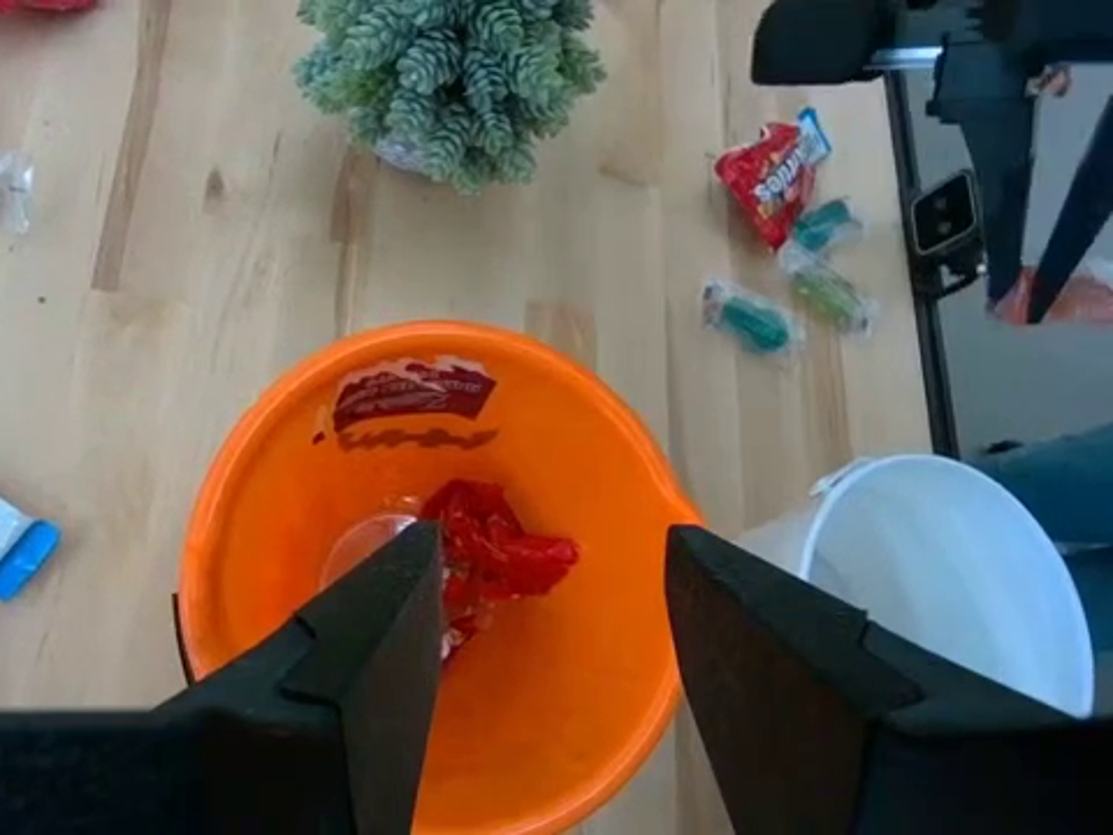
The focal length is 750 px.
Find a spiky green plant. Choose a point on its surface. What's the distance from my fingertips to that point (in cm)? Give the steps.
Where the fingertips would meet: at (558, 556), depth ≈ 11.0 cm
Spiky green plant: at (453, 77), depth ≈ 32.1 cm
Ahead = object depth − fingertip depth = 32.1 − 11.0 = 21.1 cm
Right of the fingertips ≈ -2.5 cm
Down from the fingertips ≈ -16.8 cm
Distance = √(ahead² + right² + down²) = √(21.1² + (-2.5)² + (-16.8)²) = 27.1 cm
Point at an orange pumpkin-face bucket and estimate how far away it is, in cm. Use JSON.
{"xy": [427, 404], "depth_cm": 29.4}
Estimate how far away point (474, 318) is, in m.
0.410
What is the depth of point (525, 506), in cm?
33.4
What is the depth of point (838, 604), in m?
0.079
